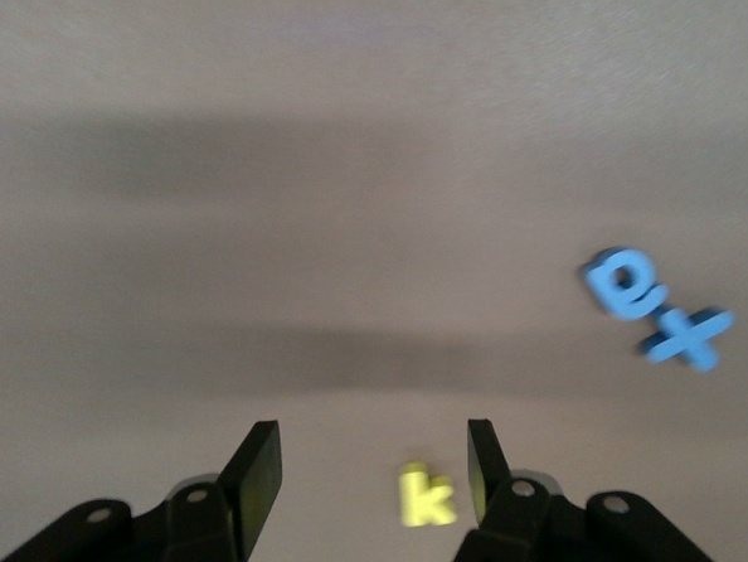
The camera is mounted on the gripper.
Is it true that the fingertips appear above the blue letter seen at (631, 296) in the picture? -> No.
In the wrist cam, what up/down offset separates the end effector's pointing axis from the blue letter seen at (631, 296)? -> Shift 38 mm up to line up.
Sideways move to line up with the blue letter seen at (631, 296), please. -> 111 mm right to line up with the blue letter seen at (631, 296).
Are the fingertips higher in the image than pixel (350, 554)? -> Yes.
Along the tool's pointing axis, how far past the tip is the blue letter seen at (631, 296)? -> 54 mm more.
